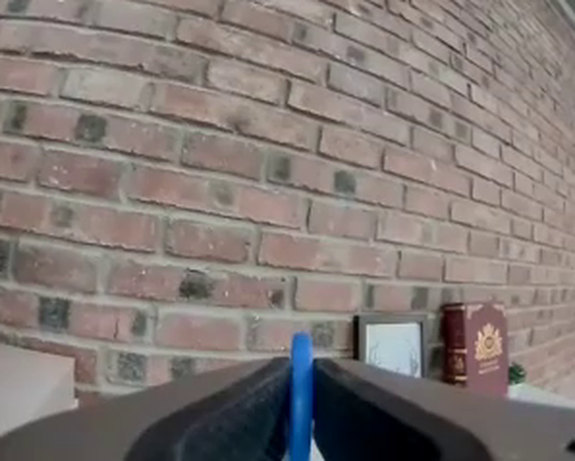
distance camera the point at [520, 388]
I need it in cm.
56.3 cm
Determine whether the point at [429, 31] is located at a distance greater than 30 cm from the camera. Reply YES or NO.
YES
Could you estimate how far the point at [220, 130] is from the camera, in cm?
38.4 cm
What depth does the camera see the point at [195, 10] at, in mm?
369 mm
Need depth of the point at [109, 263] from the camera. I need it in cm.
33.3 cm
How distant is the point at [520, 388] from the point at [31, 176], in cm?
105.1 cm
